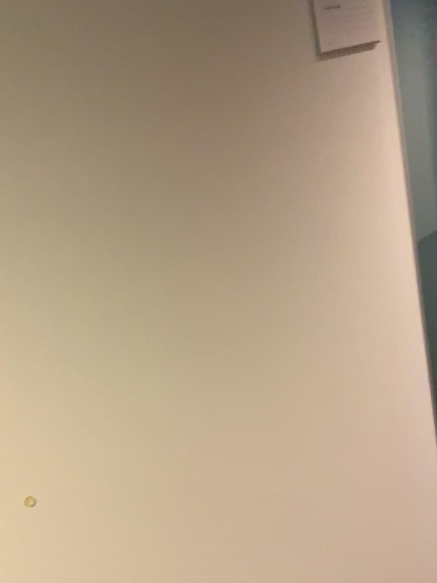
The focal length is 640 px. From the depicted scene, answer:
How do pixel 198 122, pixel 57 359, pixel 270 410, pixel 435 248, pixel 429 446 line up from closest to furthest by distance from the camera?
1. pixel 57 359
2. pixel 198 122
3. pixel 270 410
4. pixel 429 446
5. pixel 435 248

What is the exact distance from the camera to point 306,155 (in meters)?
1.16

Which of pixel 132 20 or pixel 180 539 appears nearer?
pixel 132 20

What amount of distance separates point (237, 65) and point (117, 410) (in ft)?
1.86

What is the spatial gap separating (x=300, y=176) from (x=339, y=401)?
464 mm

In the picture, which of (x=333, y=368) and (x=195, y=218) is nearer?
(x=195, y=218)

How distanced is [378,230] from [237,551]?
706 millimetres

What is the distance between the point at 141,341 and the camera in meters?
0.91

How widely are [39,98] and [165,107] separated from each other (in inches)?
8.1

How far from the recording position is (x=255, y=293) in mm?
1083

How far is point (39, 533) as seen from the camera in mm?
802

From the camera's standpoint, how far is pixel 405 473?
5.06ft

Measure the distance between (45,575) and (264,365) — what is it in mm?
483

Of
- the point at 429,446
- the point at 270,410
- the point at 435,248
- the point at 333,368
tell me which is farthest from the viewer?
the point at 435,248

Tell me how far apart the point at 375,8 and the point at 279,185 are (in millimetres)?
492

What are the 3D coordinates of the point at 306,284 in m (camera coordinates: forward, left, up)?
(1.19, -0.16, 0.01)

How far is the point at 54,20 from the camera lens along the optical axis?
76 centimetres

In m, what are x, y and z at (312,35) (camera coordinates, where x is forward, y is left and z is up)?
(1.15, -0.17, 0.46)

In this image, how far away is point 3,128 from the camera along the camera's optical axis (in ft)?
2.38

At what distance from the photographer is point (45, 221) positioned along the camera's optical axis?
2.55ft

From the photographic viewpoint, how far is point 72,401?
825 millimetres

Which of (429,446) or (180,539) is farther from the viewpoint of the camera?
(429,446)

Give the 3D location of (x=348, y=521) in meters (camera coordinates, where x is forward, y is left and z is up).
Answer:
(1.36, -0.27, -0.48)
